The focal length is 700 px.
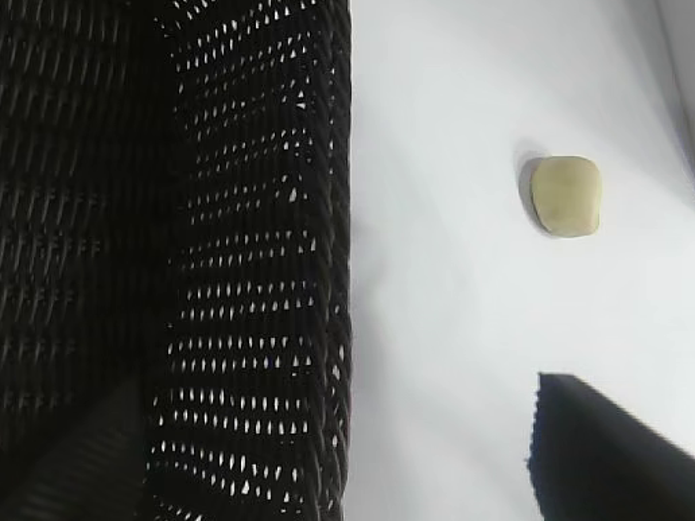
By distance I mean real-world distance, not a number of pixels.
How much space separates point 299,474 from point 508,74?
1.416ft

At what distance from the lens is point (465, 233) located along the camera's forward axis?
51.7 centimetres

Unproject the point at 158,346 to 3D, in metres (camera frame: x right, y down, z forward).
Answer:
(-0.087, 0.040, 0.321)

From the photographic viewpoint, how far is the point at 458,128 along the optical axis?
1.748ft

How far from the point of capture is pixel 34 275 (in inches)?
11.55

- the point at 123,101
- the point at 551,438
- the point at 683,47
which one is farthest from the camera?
the point at 683,47

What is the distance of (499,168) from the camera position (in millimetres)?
557

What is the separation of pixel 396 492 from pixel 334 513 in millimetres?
185

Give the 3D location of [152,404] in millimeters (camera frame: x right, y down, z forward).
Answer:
(-88, 65, 314)

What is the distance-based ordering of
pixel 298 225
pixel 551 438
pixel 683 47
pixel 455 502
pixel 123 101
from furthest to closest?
pixel 683 47, pixel 455 502, pixel 123 101, pixel 298 225, pixel 551 438

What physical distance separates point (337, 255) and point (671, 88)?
0.660m

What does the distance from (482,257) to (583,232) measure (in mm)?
105

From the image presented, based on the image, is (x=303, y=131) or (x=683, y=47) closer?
(x=303, y=131)

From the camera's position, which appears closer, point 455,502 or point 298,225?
point 298,225

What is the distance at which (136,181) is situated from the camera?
330 mm

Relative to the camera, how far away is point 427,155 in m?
0.505

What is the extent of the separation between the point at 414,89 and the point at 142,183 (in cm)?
24.5

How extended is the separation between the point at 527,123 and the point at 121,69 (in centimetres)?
36.8

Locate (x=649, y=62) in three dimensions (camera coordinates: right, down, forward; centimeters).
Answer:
(32.9, -21.6, 76.4)

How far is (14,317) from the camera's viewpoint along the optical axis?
0.285 m

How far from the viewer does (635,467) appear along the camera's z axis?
0.090 meters

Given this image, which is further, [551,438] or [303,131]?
[303,131]

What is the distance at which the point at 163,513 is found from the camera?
0.295 metres
